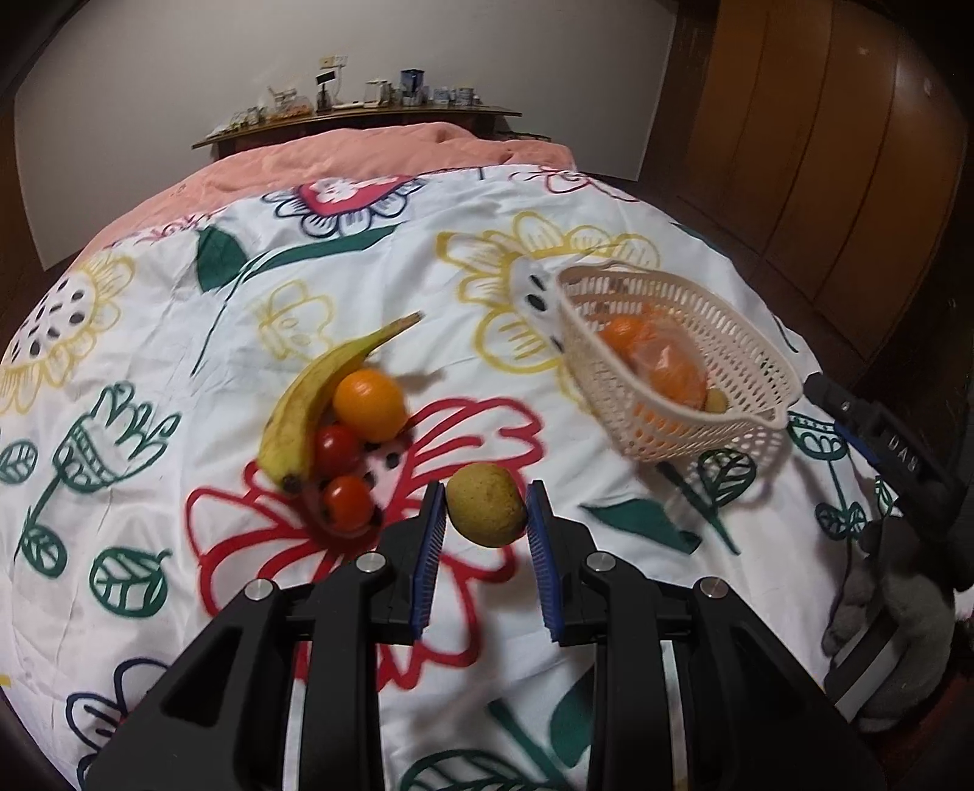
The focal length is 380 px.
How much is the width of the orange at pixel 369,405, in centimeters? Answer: Somewhere near 4.4 centimeters.
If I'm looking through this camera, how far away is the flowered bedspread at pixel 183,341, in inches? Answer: I'd estimate 9.8 inches.
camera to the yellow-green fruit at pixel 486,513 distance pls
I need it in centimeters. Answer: 11.0 centimeters or so.
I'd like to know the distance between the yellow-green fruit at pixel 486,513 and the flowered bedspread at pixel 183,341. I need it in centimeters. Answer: 31.1 centimeters or so.
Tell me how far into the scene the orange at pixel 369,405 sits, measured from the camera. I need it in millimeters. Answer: 195 millimeters, roughly.
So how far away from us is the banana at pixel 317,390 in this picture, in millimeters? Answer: The banana at pixel 317,390 sits about 197 millimeters away.
